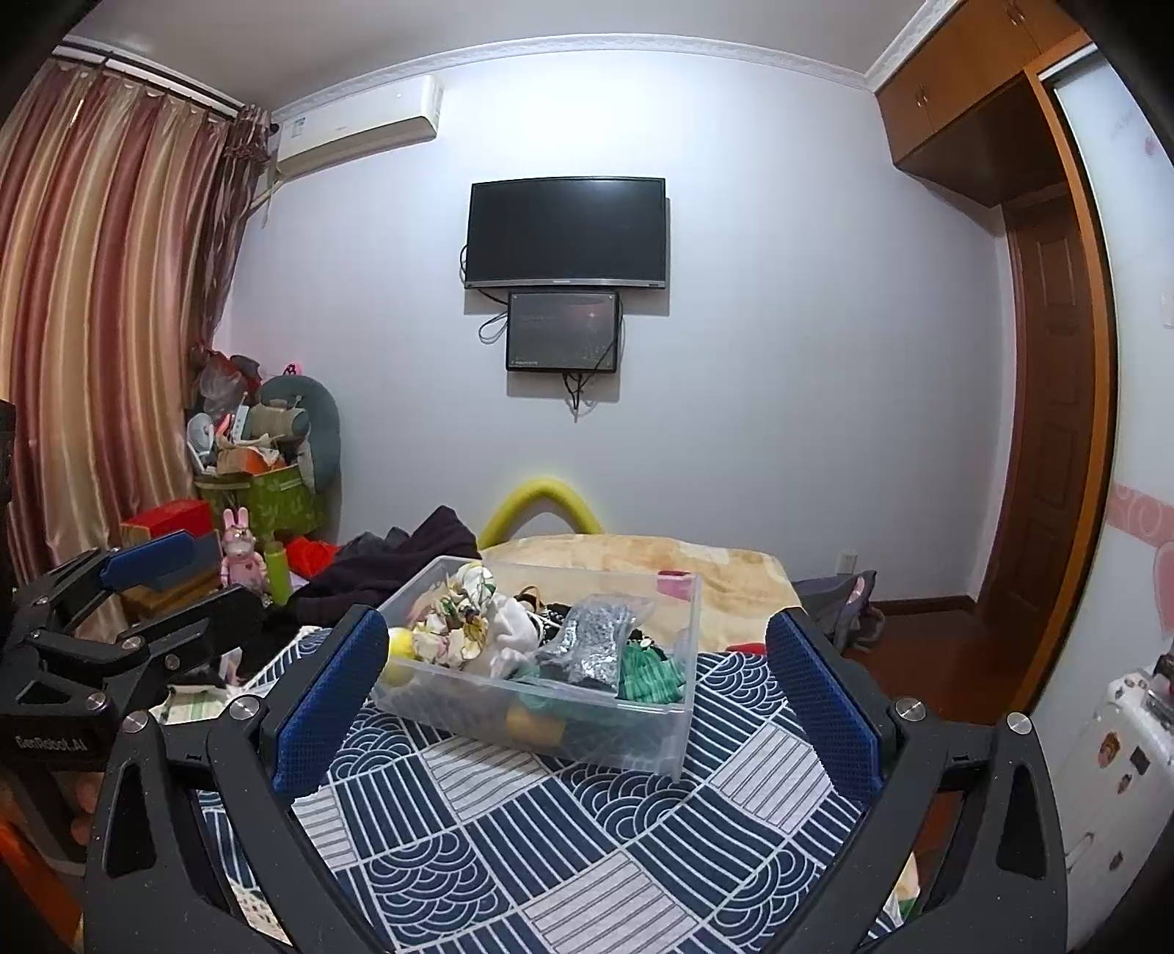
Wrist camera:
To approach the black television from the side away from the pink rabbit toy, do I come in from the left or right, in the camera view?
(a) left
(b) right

b

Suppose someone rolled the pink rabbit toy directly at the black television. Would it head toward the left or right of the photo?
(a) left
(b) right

b

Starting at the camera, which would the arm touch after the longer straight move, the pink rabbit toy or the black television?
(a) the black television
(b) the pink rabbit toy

a

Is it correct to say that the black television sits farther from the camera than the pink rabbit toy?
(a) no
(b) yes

b

